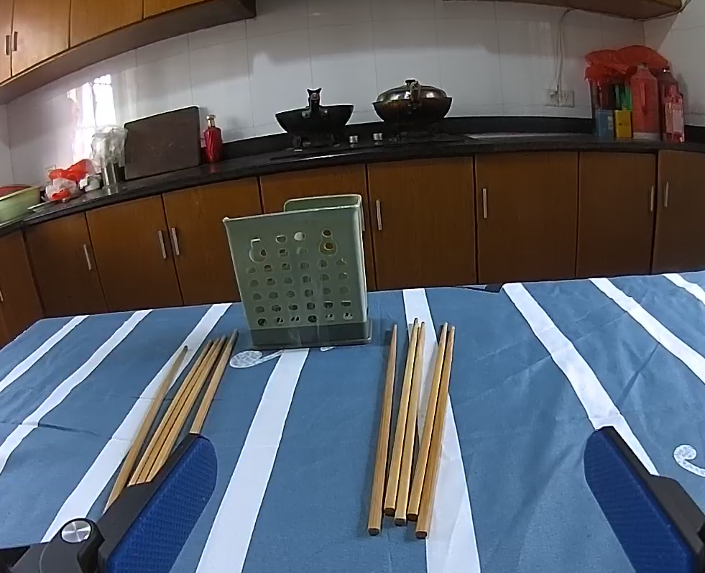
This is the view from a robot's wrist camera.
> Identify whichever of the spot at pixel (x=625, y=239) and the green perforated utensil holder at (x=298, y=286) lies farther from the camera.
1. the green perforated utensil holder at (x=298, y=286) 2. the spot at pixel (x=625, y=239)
2.
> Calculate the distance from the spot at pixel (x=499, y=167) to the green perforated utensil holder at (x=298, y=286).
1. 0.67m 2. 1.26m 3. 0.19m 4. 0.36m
2.
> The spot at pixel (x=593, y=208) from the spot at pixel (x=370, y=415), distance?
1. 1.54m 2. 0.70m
1.
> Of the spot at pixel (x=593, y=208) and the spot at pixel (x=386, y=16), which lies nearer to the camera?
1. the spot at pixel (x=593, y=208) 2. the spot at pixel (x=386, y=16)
1.
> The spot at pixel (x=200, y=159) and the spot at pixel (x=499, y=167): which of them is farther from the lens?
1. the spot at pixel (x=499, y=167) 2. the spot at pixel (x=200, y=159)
2.
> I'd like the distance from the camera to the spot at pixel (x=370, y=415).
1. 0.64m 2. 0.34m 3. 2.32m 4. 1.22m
2.
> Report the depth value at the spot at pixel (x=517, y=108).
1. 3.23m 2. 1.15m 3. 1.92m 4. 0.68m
3.
